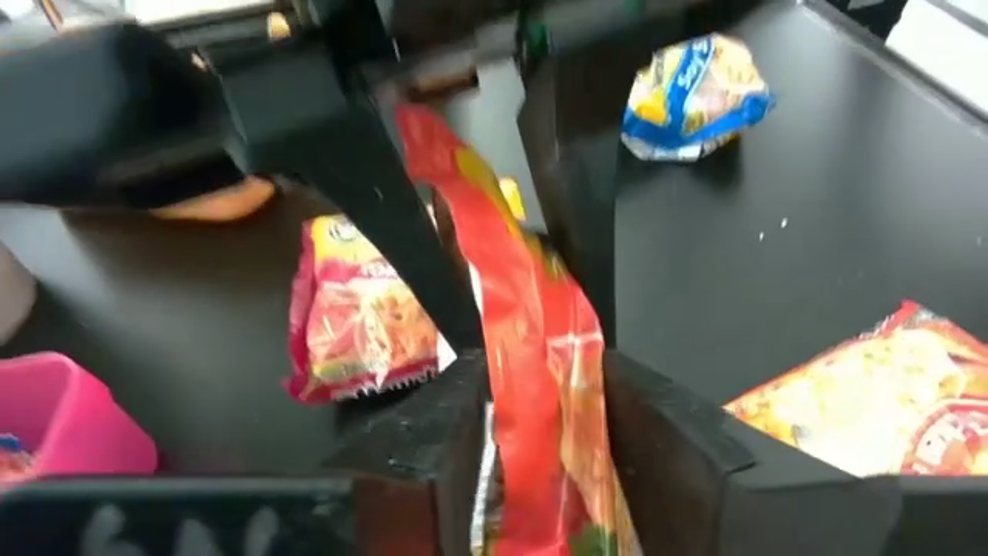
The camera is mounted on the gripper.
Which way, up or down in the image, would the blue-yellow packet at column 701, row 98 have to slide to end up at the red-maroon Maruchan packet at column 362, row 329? down
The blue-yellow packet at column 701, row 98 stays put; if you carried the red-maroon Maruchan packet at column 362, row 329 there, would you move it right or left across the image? right
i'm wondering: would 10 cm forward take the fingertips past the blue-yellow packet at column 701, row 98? No
